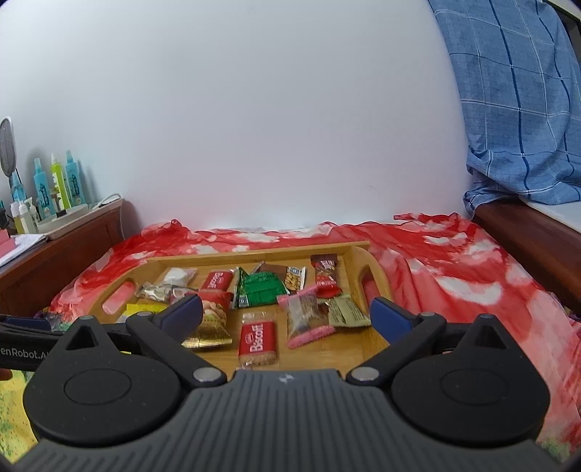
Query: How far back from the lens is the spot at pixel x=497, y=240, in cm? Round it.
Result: ~41 centimetres
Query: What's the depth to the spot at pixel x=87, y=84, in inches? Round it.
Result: ~24 inches
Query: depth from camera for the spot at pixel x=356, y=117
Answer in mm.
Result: ~566 millimetres
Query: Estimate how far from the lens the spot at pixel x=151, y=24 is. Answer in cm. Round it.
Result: ~53 centimetres
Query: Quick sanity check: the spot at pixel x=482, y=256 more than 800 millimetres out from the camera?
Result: nope
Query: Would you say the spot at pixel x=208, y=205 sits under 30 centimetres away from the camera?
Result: nope
